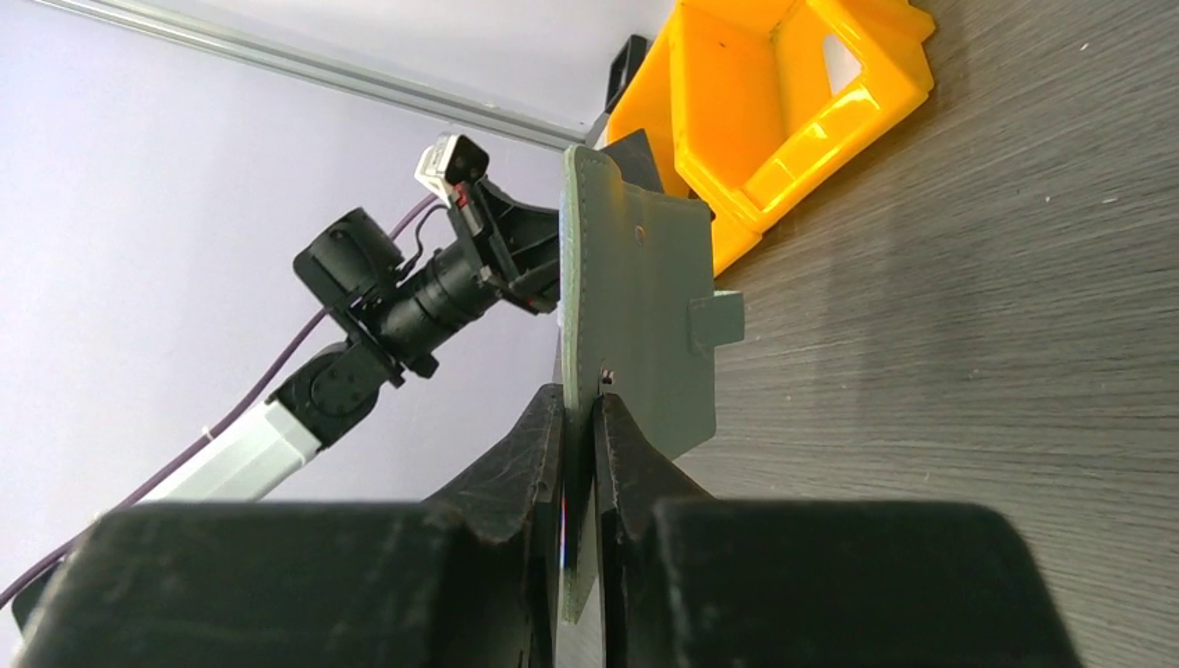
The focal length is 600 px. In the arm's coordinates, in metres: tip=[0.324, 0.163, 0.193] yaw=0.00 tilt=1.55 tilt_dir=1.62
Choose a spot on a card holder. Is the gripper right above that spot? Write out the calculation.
Card holder: at (631, 308)
Where the gripper would land: (1071, 501)
Error right in the image ≈ 0.011 m (measured parallel to the ground, though from here the point appears left of the landing spot)
Error up in the image ≈ 0.025 m
Image right, in the arm's axes = (cos(yaw), sin(yaw)) = (cos(0.00), sin(0.00)) = (1.000, 0.000)
Image up, in the arm's axes = (-sin(yaw), cos(yaw)) = (0.000, 1.000)
Move = error right × image right + error up × image up = 0.011 × (1.000, 0.000) + 0.025 × (0.000, 1.000) = (0.011, 0.025) m
Goal = tip + move = (0.324, 0.163) + (0.011, 0.025) = (0.335, 0.188) m
Length of the move = √(0.011² + 0.025²) = 0.027 m
Lined up (within 0.02 m)? 0.027 ≥ 0.02, so no
